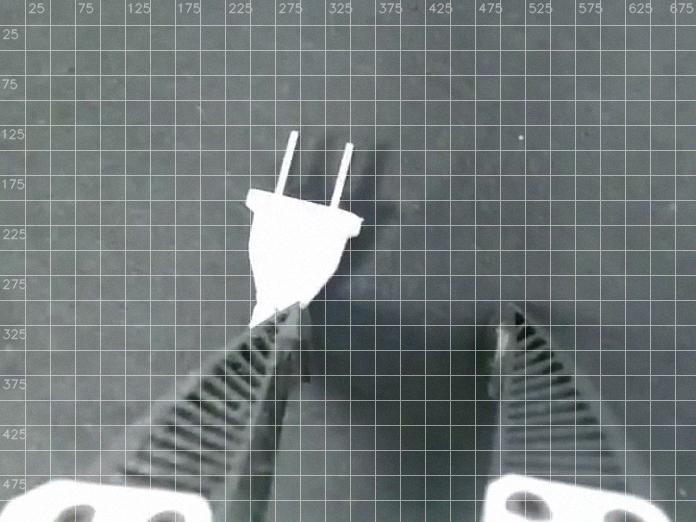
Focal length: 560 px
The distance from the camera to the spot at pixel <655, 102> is 14.3 centimeters.
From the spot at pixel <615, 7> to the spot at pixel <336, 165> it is 8.3 centimeters.
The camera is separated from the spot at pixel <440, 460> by 14.3 centimeters.
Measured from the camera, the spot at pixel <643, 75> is 14.3 centimeters away.
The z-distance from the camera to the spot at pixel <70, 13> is 14.8 centimeters.
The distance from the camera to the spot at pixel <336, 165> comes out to 14.3 centimeters.
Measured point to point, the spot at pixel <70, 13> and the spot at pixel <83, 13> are 0.4 centimeters apart.
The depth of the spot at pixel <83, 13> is 14.8 centimeters.
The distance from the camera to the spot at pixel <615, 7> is 14.4 centimeters.
